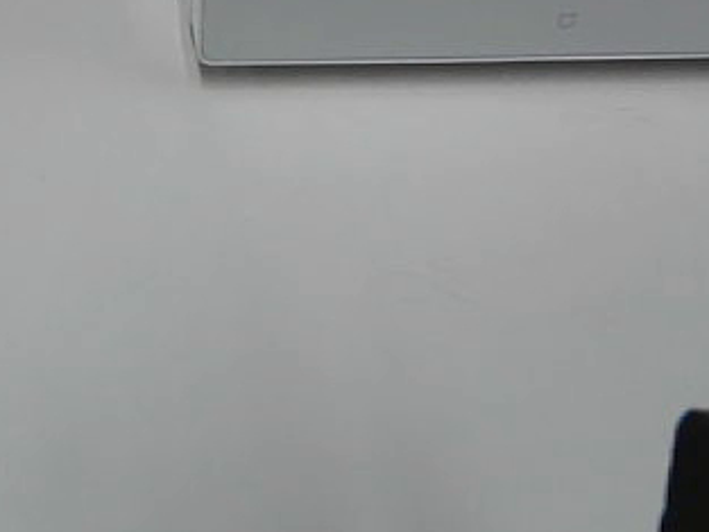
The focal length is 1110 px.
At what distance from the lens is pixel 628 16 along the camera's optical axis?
535mm

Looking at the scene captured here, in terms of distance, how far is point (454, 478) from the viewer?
0.408 meters

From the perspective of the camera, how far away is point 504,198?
1.630ft

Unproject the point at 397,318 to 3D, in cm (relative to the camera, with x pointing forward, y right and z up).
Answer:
(44.9, 1.7, -2.0)

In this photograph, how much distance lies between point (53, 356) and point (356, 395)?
117mm

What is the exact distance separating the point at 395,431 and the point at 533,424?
51mm

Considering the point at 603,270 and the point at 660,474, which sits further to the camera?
the point at 603,270

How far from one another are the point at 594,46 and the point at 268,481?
274mm

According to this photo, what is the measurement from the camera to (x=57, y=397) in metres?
0.410

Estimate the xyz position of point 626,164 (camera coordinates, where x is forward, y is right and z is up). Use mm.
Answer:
(517, 120, 46)

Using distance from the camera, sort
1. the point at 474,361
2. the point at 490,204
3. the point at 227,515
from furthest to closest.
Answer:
the point at 490,204 > the point at 474,361 > the point at 227,515

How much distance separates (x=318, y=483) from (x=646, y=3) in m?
0.278

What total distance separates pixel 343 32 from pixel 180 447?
0.213 m

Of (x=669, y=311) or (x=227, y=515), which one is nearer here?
(x=227, y=515)

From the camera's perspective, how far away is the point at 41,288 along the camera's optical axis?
0.441 meters

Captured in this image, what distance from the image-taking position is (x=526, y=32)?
532mm

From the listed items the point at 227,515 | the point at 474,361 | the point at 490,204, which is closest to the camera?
the point at 227,515

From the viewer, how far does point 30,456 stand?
39.3 centimetres

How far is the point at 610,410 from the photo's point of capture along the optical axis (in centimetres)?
43.2

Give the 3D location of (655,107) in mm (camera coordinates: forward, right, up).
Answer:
(543, 140, 75)

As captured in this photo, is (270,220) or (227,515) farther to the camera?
(270,220)

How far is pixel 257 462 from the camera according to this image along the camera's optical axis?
1.321ft
